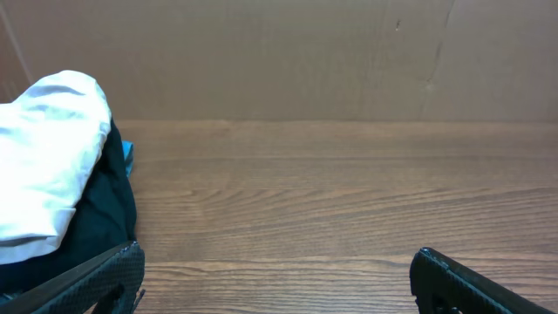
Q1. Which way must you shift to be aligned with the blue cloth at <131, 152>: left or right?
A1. I'm going with left.

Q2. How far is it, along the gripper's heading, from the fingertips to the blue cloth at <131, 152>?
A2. Approx. 300 mm.

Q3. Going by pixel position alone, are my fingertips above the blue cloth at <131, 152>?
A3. No.

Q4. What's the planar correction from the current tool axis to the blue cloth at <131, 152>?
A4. It's 216 mm to the left and 101 mm down in the gripper's frame.

